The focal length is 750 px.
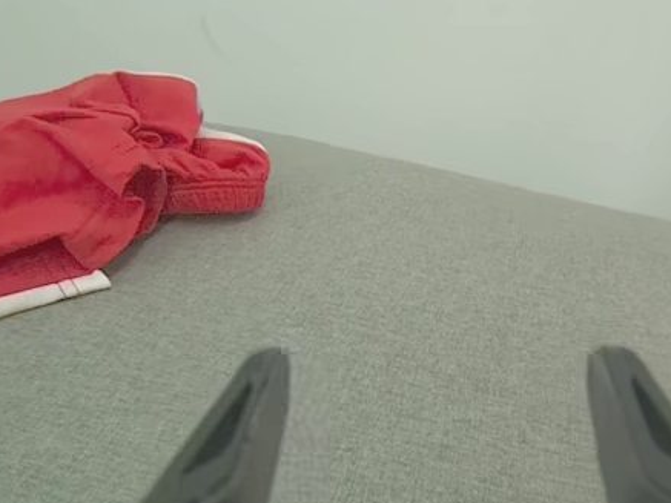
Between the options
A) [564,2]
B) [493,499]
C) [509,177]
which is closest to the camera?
[493,499]

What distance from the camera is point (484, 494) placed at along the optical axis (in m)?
0.239

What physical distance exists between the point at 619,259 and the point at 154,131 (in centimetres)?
25.1

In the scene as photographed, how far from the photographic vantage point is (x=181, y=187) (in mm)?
379

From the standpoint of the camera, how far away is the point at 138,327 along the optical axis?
0.309m

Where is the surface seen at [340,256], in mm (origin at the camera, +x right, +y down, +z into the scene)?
(3, 3, 367)

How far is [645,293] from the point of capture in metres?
0.362

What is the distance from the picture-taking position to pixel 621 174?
0.640 metres

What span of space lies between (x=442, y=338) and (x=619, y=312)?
95mm

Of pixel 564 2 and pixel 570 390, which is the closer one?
pixel 570 390

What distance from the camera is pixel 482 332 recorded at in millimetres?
319

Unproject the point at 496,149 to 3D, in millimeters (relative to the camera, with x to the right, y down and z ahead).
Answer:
(143, -90, 663)

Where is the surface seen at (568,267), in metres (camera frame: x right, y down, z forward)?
(0.121, 0.008, 0.380)

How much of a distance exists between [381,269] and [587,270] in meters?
0.111

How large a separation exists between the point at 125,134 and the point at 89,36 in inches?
16.24

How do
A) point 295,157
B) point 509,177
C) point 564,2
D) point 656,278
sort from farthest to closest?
point 509,177, point 564,2, point 295,157, point 656,278

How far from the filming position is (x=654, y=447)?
8.3cm

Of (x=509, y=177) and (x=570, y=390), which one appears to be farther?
(x=509, y=177)

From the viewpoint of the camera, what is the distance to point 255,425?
3.65 inches

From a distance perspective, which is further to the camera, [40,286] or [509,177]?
[509,177]

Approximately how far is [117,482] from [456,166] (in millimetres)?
497

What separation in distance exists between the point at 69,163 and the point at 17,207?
0.029 metres

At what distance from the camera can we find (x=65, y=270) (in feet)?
1.070
